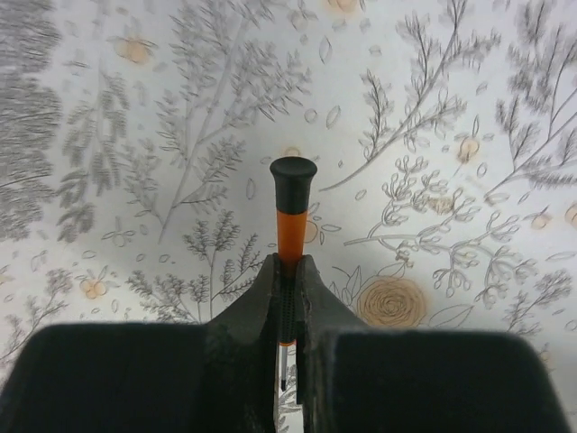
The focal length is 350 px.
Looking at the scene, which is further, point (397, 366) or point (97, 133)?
point (97, 133)

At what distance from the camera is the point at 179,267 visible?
0.211 metres

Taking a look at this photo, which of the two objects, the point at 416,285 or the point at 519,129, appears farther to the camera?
the point at 416,285

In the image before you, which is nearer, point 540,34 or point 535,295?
point 540,34

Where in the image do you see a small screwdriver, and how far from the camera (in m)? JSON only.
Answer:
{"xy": [290, 225], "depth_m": 0.126}

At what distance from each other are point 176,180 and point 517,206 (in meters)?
0.182

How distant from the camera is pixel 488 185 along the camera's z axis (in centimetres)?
17.9

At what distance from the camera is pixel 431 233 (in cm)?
18.9

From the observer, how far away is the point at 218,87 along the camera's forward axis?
0.182 metres

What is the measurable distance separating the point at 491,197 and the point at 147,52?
194mm

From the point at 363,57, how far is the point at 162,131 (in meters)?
0.112

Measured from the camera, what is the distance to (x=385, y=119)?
17.7 centimetres

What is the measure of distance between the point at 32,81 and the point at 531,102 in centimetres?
26.1

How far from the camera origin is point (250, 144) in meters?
0.188

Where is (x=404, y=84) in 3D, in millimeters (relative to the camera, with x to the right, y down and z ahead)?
(55, -67, 172)

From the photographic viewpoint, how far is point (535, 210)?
0.180 metres

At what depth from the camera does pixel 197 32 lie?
0.177 m

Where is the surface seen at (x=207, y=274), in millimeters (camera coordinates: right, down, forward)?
(-50, 32, 210)
